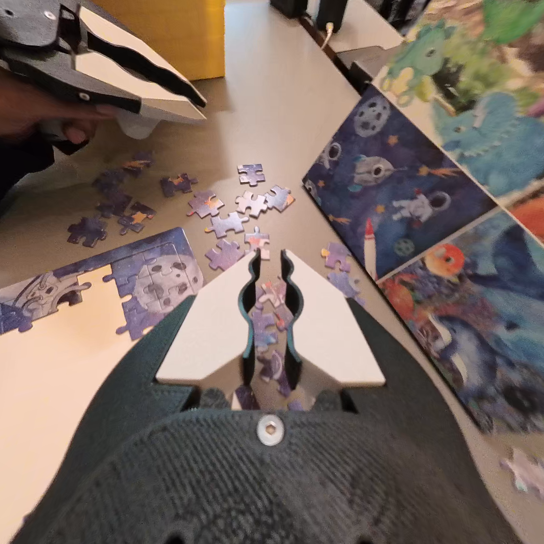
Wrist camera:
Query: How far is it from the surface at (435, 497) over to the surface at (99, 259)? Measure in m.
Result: 0.279 metres
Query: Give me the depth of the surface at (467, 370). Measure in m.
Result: 0.194 metres
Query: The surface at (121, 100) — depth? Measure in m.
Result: 0.177 metres
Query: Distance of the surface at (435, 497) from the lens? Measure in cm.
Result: 4.1 centimetres
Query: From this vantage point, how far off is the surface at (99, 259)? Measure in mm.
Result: 228 millimetres
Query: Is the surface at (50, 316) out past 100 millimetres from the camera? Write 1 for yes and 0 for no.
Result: 1
